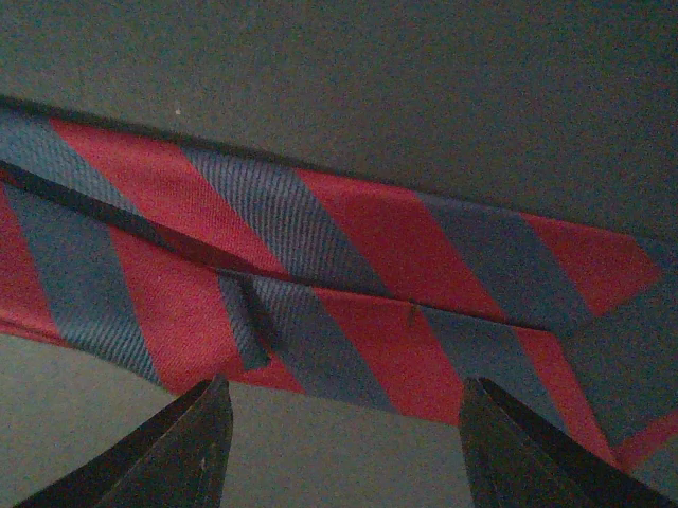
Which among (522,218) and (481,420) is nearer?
(481,420)

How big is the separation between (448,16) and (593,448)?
0.438 feet

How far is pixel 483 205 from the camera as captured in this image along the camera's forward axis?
0.367ft

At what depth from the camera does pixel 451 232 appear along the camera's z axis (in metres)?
0.112

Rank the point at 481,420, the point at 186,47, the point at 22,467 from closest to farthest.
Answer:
1. the point at 481,420
2. the point at 186,47
3. the point at 22,467

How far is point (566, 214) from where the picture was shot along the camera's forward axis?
4.52 inches

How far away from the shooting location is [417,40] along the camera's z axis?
10.3cm

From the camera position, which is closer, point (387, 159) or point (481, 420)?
point (481, 420)

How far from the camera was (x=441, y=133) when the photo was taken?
0.357ft

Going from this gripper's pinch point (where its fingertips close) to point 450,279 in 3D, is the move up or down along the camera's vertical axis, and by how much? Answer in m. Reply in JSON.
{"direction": "up", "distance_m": 0.026}

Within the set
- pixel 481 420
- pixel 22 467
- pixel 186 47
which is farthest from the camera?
pixel 22 467

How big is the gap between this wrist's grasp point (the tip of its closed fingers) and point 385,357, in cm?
2.7

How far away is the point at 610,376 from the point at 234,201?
12.4 centimetres

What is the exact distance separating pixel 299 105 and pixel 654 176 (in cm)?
9.9

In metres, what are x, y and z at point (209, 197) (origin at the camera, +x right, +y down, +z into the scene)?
(-0.033, -0.015, 0.108)

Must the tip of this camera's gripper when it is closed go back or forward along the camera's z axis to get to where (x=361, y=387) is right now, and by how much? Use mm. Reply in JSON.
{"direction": "forward", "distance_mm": 26}

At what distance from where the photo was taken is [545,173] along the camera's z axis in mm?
112

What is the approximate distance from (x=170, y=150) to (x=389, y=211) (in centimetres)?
5.9

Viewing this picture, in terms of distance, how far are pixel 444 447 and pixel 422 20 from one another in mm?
124

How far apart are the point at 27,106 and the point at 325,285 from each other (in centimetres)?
9.0

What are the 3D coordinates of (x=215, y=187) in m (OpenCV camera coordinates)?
(-0.031, -0.017, 0.107)

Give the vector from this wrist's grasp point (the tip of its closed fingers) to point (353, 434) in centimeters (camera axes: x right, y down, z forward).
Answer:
(0.3, 2.3, 3.5)

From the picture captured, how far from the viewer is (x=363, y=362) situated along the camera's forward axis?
0.393 ft

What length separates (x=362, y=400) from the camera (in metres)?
0.123

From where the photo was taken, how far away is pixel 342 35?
10.3 cm

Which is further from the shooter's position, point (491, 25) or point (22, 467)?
point (22, 467)

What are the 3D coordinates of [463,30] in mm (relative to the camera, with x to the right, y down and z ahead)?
(32, -57, 103)
